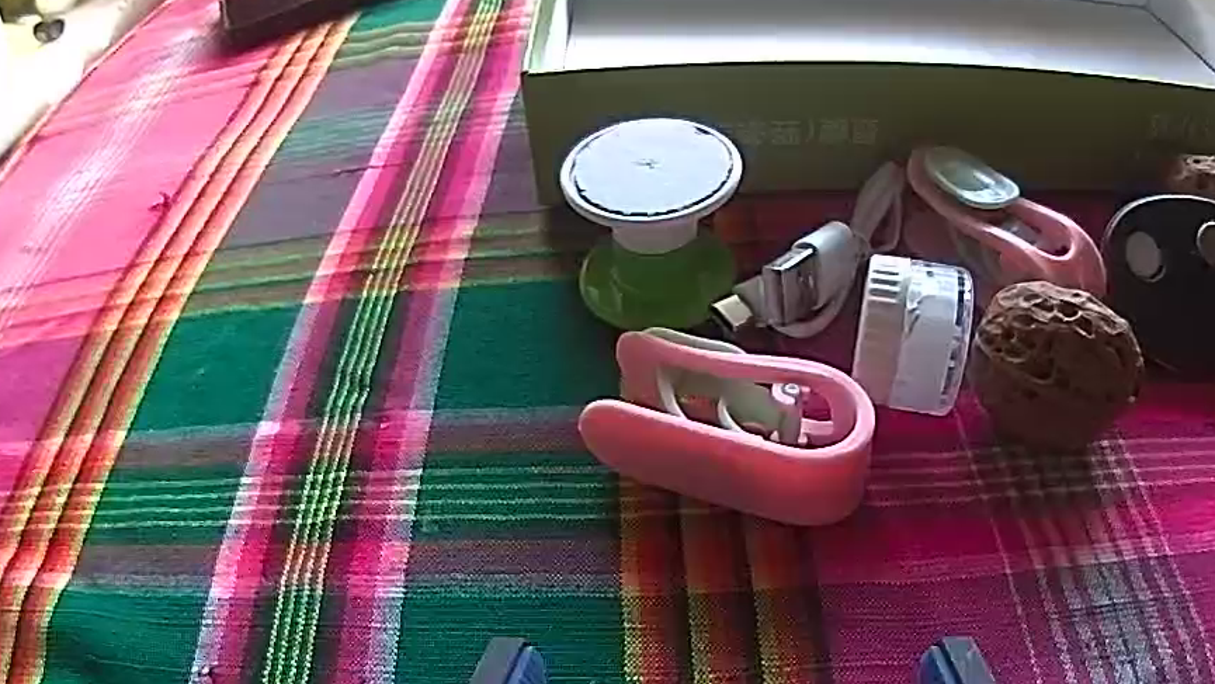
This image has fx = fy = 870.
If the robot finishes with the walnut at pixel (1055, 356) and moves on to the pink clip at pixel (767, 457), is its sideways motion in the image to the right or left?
left
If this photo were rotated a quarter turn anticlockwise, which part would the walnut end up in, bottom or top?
top
